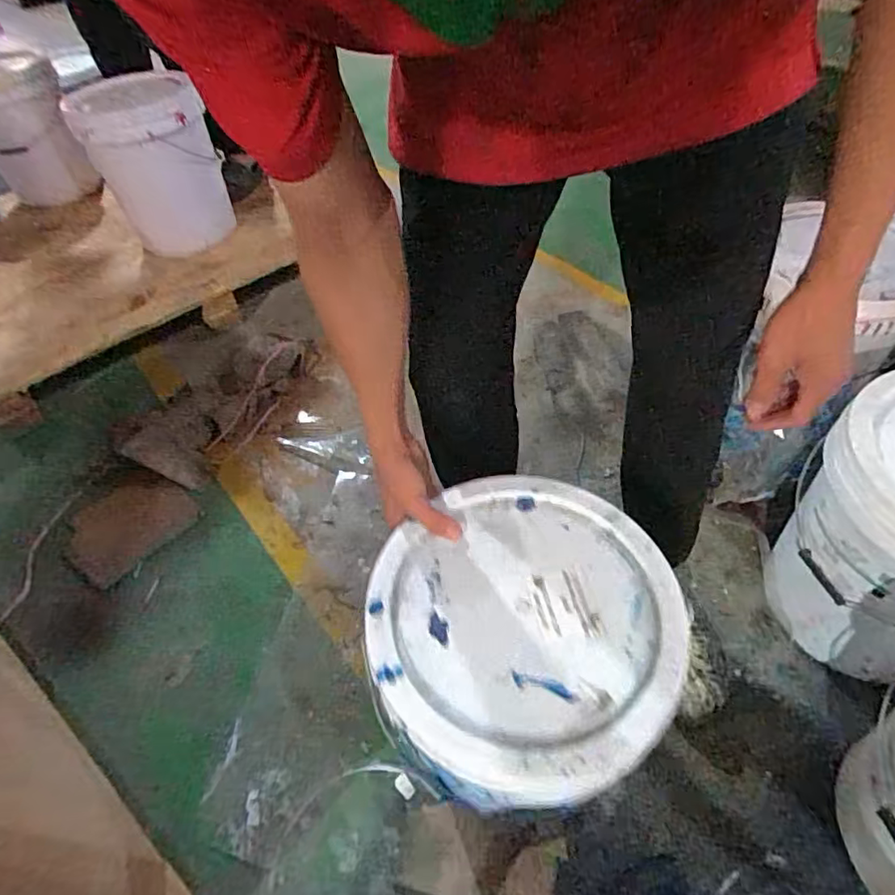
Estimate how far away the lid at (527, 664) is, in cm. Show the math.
Edges: (529, 475), (529, 811)
Physical span ≈ 32.6 cm
Apparent span = 811 - 475 = 336 px
Focal length ≈ 560 px
Depth = focal length · physical span / apparent span = 560 · 32.6 / 336 = 54.3 cm
